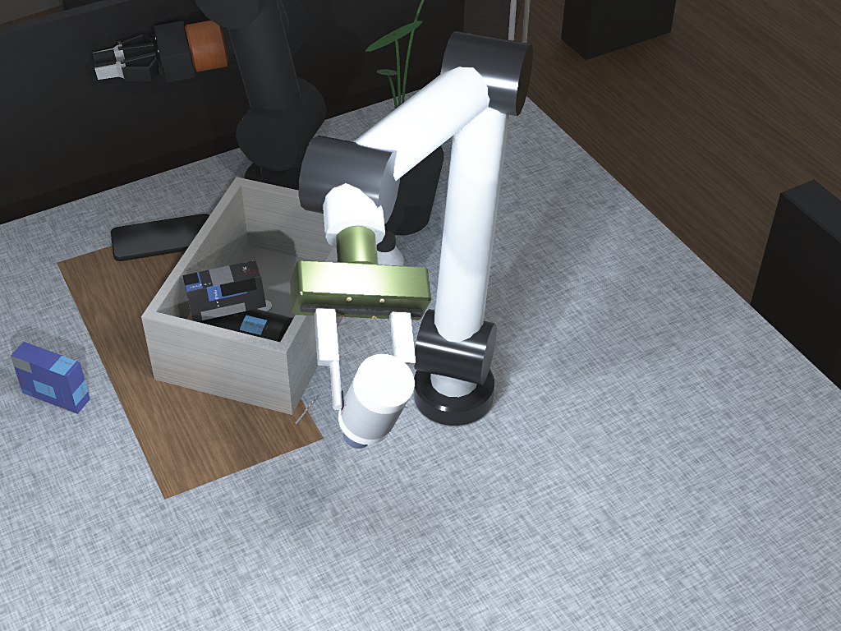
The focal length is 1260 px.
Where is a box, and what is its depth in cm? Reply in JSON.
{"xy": [224, 291], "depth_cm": 163.4}
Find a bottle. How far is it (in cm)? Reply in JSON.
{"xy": [375, 400], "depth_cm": 115.2}
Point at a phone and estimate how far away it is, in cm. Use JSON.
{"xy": [155, 237], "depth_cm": 189.0}
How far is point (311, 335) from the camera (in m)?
1.66
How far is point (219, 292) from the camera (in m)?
1.63
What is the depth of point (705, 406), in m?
1.67
